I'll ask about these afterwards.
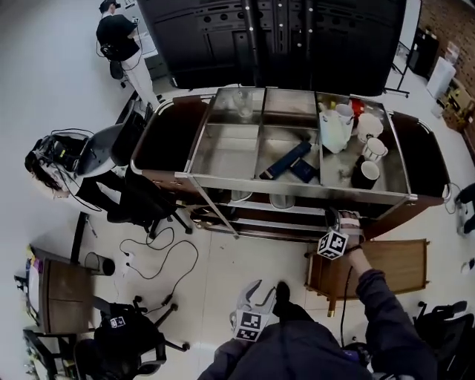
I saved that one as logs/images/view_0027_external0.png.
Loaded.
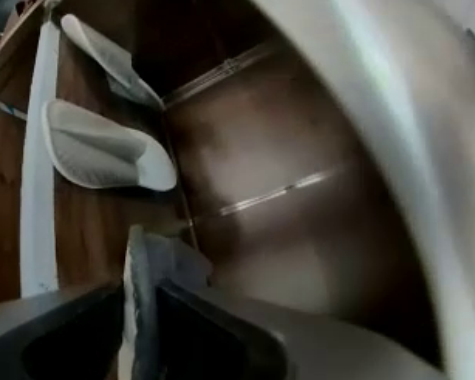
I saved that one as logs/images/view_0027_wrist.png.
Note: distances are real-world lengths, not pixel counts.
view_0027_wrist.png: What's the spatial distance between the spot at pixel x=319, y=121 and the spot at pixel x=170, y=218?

15.4 in.

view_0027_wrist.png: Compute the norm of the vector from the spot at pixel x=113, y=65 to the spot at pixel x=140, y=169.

7.2 in.

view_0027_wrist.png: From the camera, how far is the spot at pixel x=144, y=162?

13.3 in.

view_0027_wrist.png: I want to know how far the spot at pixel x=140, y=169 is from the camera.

12.8 in.

